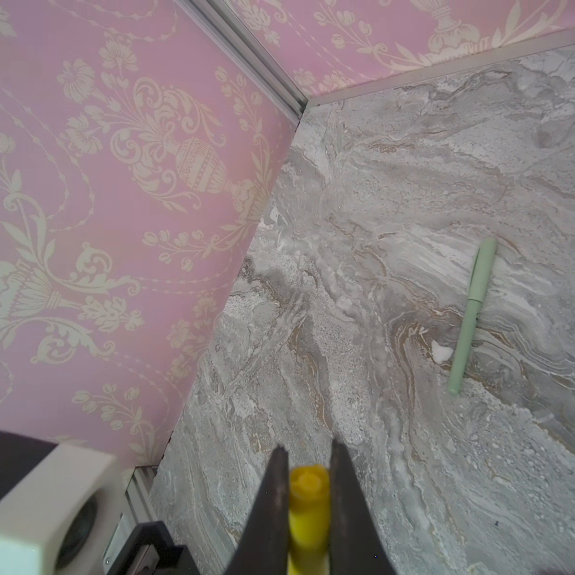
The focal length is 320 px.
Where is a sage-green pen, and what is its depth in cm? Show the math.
Position in the image: (486, 250)
Edge pixels: (452, 393), (489, 238)
Apparent span = sqrt((489 - 452)**2 + (393 - 238)**2) = 159 px
Actual span ~ 13.8 cm
Depth = focal length * actual span / apparent span = 320 * 13.8 / 159 = 27.8 cm
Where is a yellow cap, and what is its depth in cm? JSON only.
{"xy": [310, 501], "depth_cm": 7.9}
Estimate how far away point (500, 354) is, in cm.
27.6
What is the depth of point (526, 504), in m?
0.235
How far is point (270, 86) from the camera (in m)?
0.615
